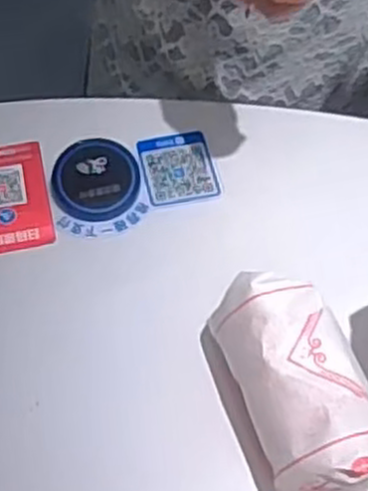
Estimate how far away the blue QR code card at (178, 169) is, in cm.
70.8
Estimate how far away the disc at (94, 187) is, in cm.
69.5
